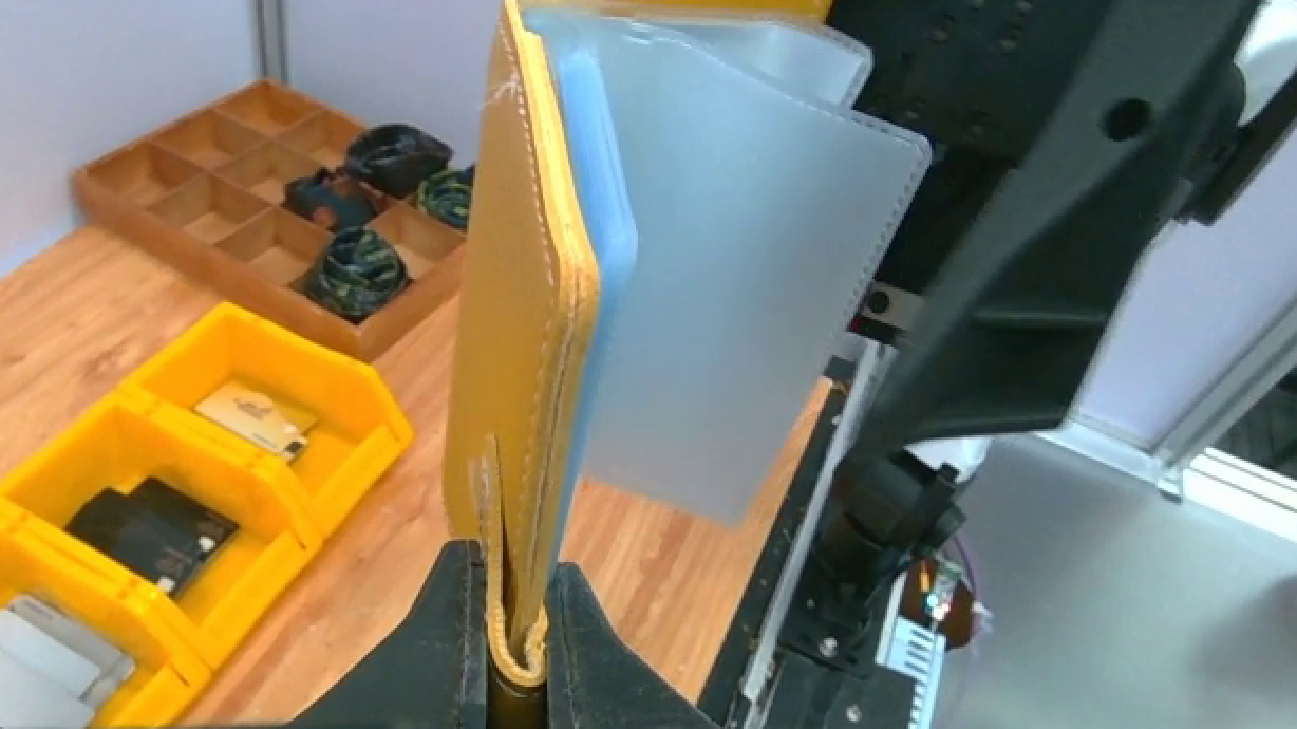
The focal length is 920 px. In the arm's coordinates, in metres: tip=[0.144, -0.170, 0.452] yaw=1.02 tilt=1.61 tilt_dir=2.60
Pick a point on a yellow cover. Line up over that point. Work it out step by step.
Yellow cover: at (522, 404)
Spot straight below the gripper: (525, 571)
Error right in the picture ~ -0.005 m
Error up in the picture ~ -0.013 m, after correcting for the viewing angle (in raw pixels, the point is above the landing spot)
Picture right, in the arm's axes = (cos(yaw), sin(yaw)) = (cos(1.02), sin(1.02)) = (0.523, 0.852)
Picture up, in the arm's axes = (-sin(yaw), cos(yaw)) = (-0.852, 0.523)
Move = error right * picture right + error up * picture up = -0.005 * (0.523, 0.852) + (-0.013) * (-0.852, 0.523) = (0.008, -0.011) m
New position = tip + move = (0.144, -0.170) + (0.008, -0.011) = (0.152, -0.181) m
Distance to move = sqrt(0.008**2 + (-0.011)**2) = 0.014 m
Already lined up (within 0.02 m)? 0.014 < 0.02, so yes
